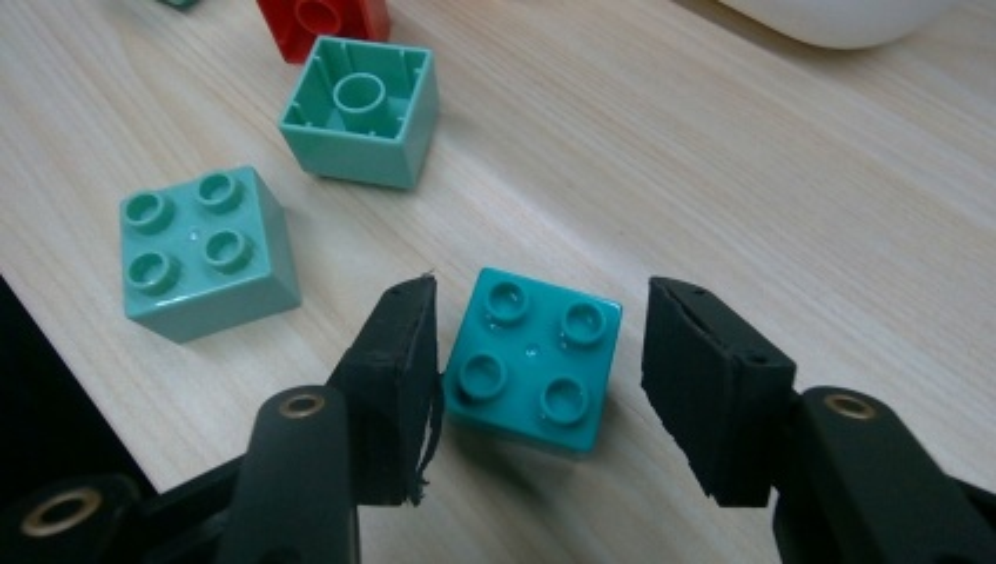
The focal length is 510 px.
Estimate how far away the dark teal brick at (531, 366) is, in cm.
10.8
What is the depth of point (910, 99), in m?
0.155
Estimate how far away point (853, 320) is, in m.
0.125
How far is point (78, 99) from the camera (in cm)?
15.6
